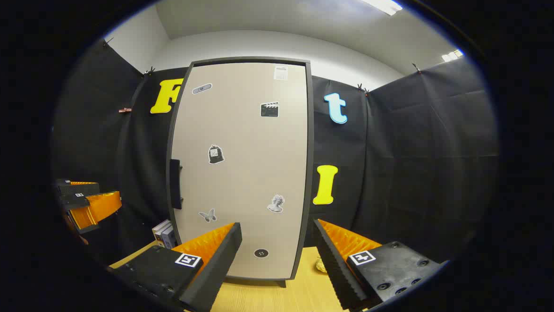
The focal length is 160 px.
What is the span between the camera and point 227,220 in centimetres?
31.5

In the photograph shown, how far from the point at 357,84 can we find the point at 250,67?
111.5 centimetres

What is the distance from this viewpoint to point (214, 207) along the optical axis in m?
0.315

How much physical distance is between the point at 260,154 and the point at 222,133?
101mm

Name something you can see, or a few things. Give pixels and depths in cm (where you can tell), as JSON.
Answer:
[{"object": "handle", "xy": [175, 184], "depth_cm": 30.1}, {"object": "coaster", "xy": [320, 265]}]

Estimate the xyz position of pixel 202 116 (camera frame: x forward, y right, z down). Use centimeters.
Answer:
(31.7, -17.6, -10.4)

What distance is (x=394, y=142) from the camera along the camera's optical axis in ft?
2.219

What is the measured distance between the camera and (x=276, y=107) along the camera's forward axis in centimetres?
33.5

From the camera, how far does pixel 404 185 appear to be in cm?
56.2

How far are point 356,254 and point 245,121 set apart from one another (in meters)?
0.328

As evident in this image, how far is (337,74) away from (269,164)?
45.69 inches

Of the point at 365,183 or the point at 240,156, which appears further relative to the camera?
the point at 365,183

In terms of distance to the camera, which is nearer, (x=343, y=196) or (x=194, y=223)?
(x=194, y=223)

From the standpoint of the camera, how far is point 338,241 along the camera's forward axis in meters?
0.092

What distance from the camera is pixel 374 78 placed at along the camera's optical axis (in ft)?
3.457

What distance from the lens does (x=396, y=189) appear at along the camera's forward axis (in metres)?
0.609

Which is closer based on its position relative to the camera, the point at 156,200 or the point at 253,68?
the point at 253,68

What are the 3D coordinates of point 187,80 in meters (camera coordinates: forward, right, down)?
(0.301, -0.235, -0.224)
